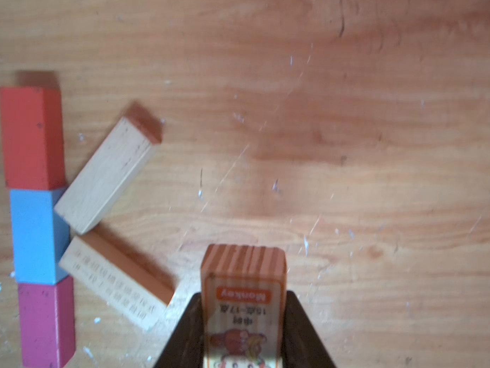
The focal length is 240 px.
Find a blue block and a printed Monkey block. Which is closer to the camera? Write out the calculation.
Blue block: at (35, 234), depth ≈ 15.8 cm
Printed Monkey block: at (243, 315), depth ≈ 8.2 cm
Depths: 8.2 < 15.8
Closer to the camera: printed Monkey block
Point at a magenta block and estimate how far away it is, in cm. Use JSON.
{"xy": [47, 325], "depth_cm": 16.5}
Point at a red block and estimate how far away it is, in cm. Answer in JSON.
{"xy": [31, 138], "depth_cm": 15.2}
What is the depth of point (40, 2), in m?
0.156
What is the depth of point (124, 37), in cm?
15.6
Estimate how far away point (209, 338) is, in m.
0.084
